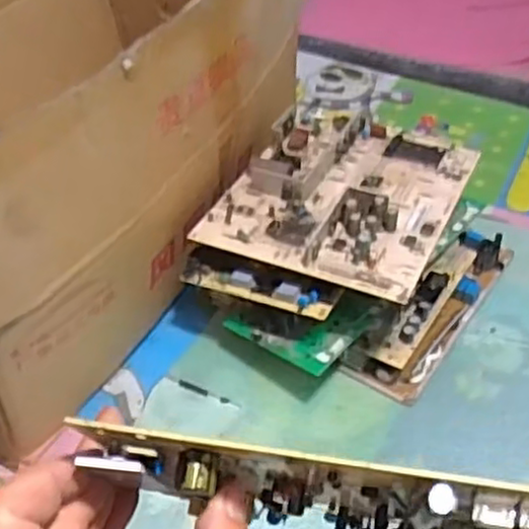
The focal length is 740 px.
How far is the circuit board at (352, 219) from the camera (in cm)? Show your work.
Edges: (189, 239), (479, 153)
True size ≈ 28.2 cm
Size in pixels = √((479 − 189)² + (239 − 153)²) = 302 px
Depth = focal length × true size / size in pixels = 740 × 28.2 / 302 = 69.1 cm
